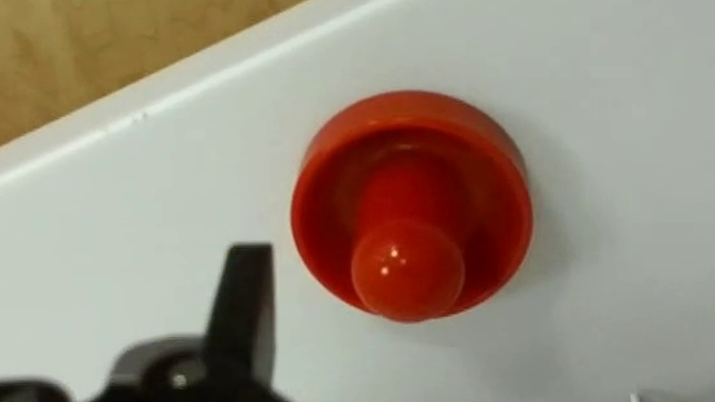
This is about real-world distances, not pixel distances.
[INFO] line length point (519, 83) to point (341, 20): 0.05 m
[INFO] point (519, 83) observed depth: 0.27 m
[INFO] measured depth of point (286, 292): 0.32 m
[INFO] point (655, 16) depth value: 0.26 m
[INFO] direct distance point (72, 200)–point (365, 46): 0.11 m
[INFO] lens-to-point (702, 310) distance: 0.32 m
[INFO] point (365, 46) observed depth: 0.27 m
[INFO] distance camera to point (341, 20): 0.26 m
